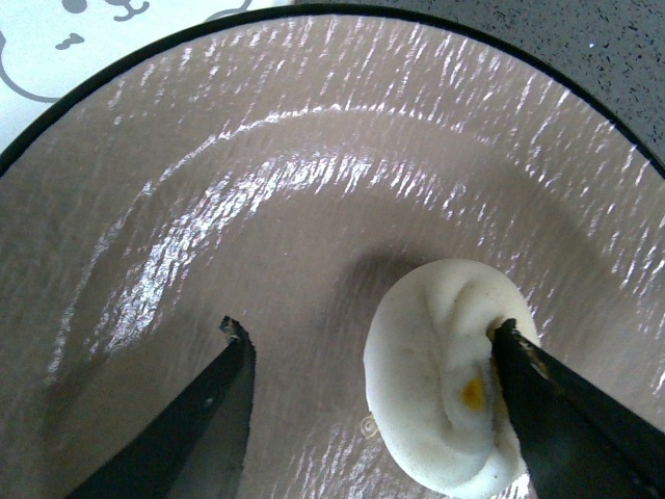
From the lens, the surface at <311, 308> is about 119mm away.
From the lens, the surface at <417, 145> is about 127mm away.
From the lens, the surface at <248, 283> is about 117mm away.
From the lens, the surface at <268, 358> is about 115mm away.
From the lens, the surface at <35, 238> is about 94mm away.
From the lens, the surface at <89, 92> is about 95mm away.
